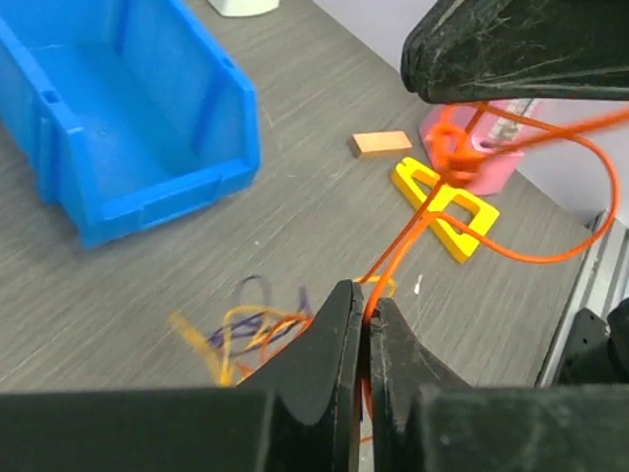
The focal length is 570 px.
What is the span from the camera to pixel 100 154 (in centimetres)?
50.9

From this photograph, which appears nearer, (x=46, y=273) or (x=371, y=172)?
(x=46, y=273)

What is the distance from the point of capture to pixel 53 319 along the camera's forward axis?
41.8 cm

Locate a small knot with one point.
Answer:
(460,156)

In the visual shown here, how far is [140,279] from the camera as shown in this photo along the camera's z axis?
18.07 inches

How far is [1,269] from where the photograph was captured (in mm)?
425

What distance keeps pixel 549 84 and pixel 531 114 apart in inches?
21.27

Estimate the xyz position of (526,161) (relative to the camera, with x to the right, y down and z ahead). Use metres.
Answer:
(0.290, -0.101, 0.748)

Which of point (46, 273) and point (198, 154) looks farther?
point (198, 154)

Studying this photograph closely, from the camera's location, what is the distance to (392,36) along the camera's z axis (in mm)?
790

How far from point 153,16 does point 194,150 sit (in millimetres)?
120

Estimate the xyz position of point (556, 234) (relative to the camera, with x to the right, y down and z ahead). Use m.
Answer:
(0.310, -0.002, 0.697)

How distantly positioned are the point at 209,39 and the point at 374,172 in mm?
236

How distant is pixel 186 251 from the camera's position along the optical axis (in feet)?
1.601

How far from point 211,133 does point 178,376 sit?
212mm

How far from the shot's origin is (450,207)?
646 millimetres

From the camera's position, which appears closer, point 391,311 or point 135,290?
point 391,311

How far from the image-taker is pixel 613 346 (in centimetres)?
50.5
